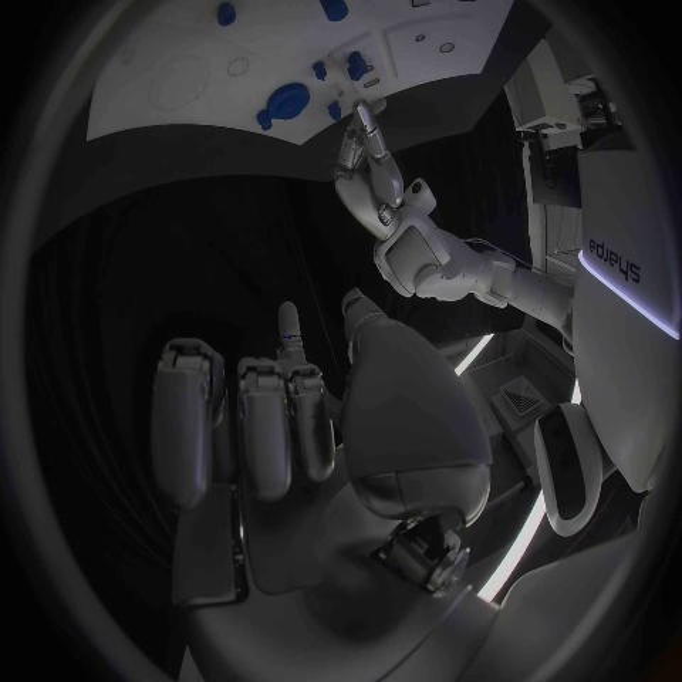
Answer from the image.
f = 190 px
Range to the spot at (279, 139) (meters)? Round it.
0.28m
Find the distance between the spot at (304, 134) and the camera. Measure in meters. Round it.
0.30m
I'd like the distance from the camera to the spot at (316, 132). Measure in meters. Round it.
0.31m
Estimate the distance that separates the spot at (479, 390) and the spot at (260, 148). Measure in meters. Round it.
2.88m
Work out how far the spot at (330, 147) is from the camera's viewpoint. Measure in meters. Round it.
0.40m
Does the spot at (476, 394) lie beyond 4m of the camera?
no
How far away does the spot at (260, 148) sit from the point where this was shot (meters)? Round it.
0.28m
